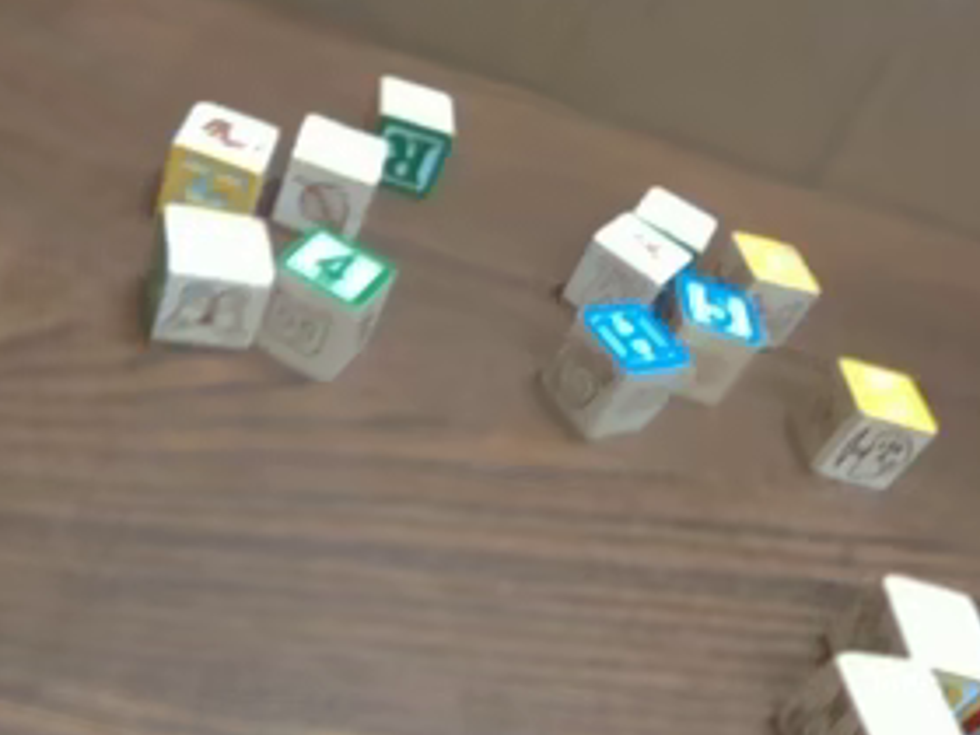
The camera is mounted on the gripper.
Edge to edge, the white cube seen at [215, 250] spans 1.2 inches.
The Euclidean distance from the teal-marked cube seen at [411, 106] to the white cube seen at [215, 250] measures 5.5 inches.
